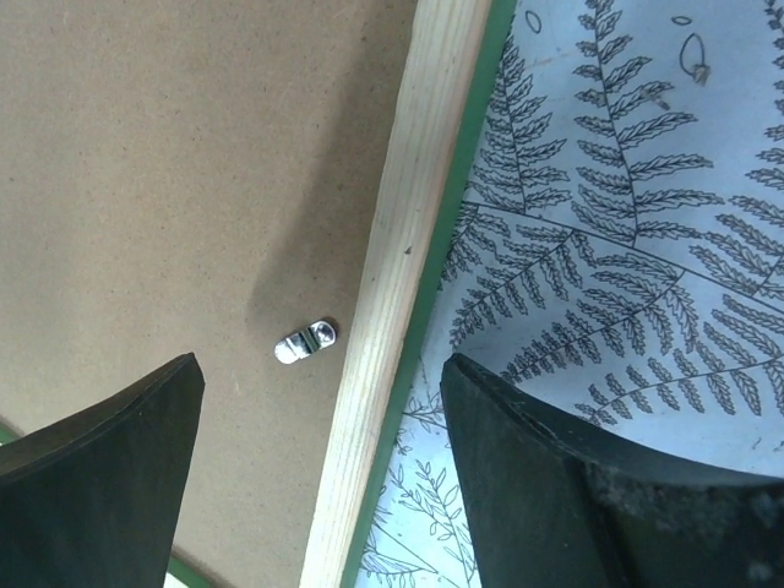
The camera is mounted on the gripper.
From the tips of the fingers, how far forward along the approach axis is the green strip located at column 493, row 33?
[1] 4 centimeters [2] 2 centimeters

1

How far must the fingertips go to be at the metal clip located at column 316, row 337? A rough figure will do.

1 centimeter

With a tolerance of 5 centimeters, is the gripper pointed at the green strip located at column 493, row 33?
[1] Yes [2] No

2

